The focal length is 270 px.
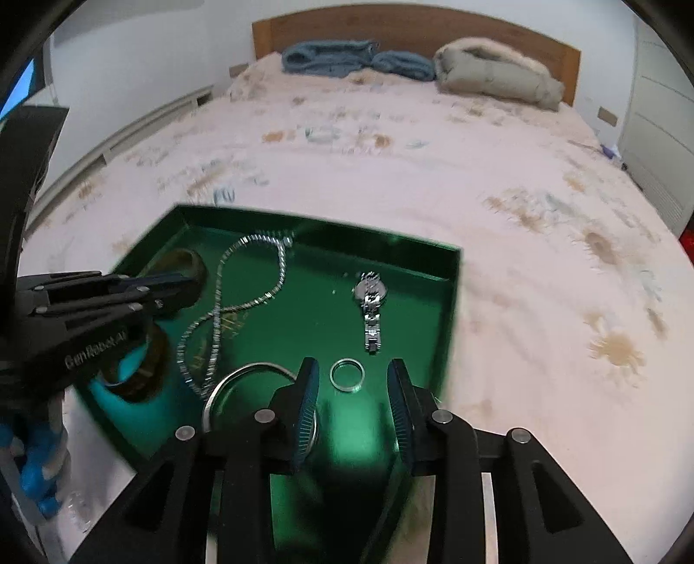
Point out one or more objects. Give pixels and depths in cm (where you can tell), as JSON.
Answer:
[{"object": "silver necklace", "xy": [280, 271]}, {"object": "thin silver bangle", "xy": [243, 373]}, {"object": "brown bangle", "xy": [187, 263]}, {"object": "small silver ring", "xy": [333, 376]}, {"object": "green tray", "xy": [452, 304], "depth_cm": 15.7}, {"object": "silver watch", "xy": [371, 304], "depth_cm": 17.8}]

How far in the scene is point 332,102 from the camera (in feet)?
2.041

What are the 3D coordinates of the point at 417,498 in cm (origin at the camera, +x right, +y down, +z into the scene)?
(3.4, 10.5, 10.7)

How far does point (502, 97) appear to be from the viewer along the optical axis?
0.684 metres

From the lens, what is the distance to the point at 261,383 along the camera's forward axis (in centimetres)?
15.3

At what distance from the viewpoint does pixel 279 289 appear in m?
0.200

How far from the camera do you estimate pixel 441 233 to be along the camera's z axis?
0.232 metres

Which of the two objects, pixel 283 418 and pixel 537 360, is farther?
pixel 537 360

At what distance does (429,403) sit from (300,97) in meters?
0.975

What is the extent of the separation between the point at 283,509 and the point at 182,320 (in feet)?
0.520

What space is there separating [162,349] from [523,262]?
1.023 feet

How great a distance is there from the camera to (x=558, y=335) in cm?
15.8

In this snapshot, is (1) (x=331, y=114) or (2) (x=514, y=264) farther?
(1) (x=331, y=114)

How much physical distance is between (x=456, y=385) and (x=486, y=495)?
7.2 centimetres

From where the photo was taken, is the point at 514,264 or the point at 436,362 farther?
the point at 514,264

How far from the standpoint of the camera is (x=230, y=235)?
0.246 meters

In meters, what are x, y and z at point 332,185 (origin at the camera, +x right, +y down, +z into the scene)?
(-0.024, -0.130, 0.295)

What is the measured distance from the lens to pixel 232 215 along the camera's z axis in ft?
0.760
